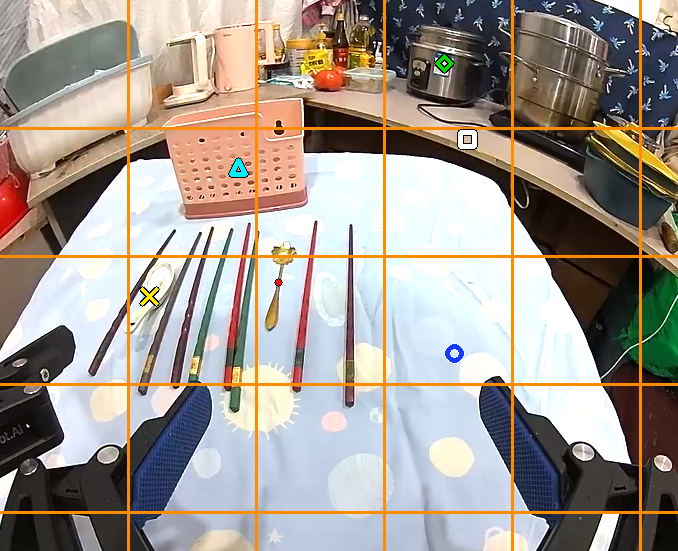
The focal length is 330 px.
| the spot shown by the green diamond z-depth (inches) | 32.6 |
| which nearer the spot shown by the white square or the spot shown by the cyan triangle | spot shown by the cyan triangle |
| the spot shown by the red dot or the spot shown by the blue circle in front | spot shown by the blue circle |
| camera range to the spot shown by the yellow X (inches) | 12.9 |
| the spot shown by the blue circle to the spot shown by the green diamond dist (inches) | 36.5 |
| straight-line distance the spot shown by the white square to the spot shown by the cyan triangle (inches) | 20.9 |
